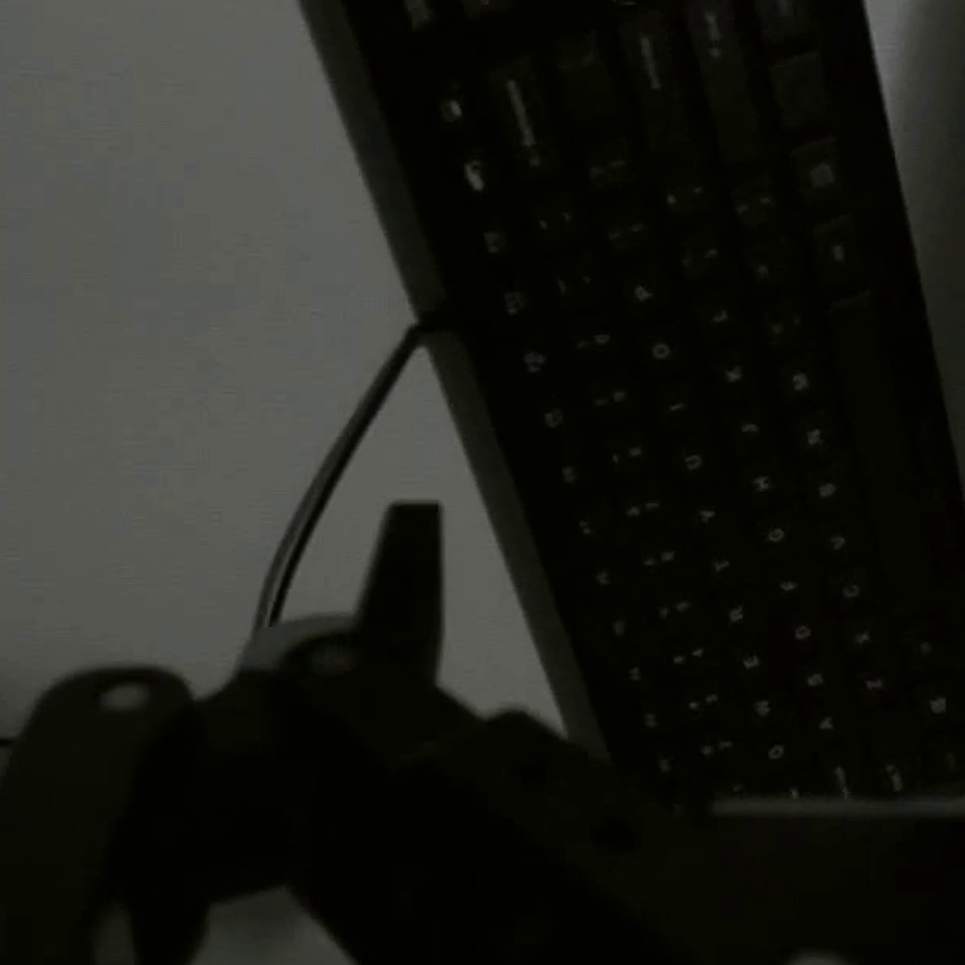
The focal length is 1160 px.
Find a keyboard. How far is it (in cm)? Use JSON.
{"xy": [588, 16], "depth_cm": 31.7}
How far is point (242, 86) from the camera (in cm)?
33.8
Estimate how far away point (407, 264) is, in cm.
35.7
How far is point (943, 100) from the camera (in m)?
0.344
